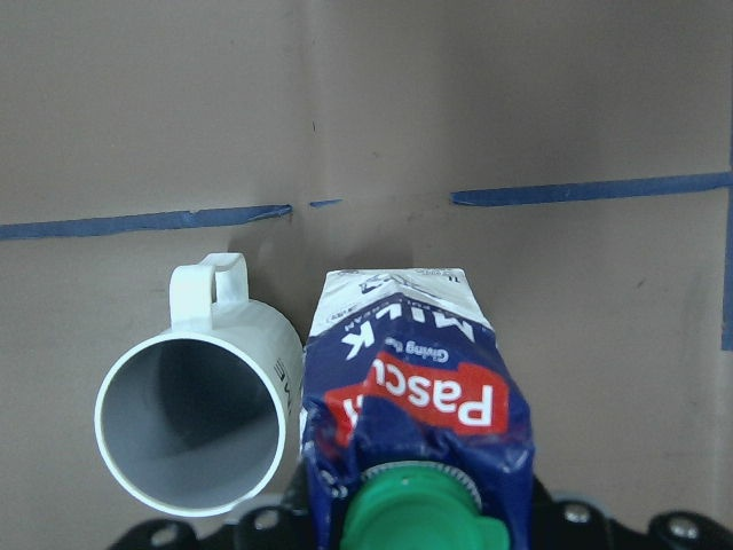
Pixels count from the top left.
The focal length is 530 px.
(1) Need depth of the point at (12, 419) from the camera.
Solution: 0.329 meters.
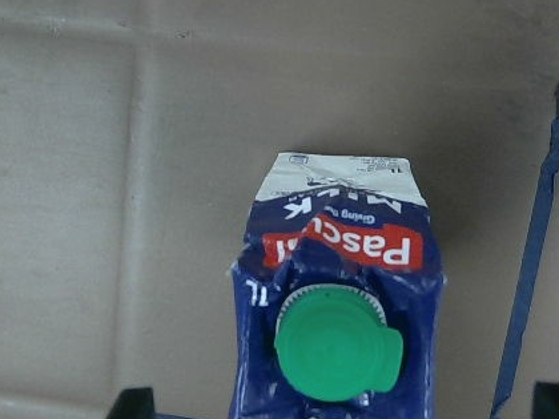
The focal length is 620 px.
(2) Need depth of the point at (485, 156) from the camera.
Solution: 0.343 meters.
